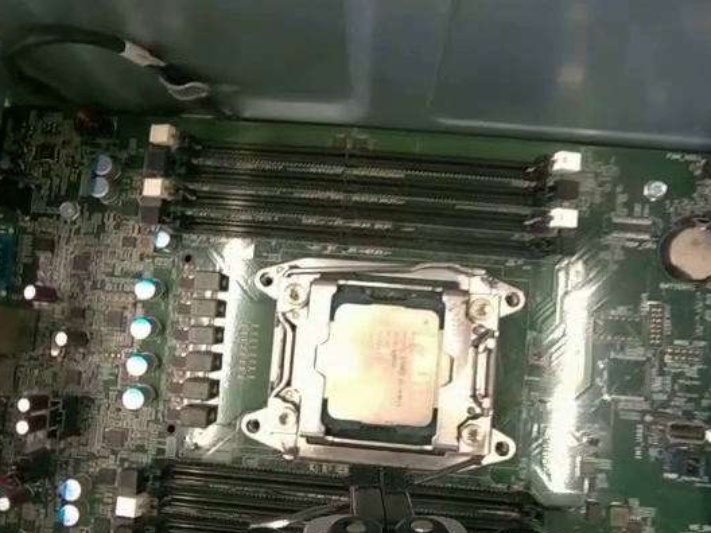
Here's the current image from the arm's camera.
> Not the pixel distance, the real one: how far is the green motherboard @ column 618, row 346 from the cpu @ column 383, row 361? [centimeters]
9.1cm
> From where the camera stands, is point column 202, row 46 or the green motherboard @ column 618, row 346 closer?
point column 202, row 46
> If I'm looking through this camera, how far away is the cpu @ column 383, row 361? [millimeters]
197mm
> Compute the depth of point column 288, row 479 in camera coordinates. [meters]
0.199m
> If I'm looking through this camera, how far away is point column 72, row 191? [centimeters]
21.5cm
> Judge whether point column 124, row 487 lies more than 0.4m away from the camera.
no
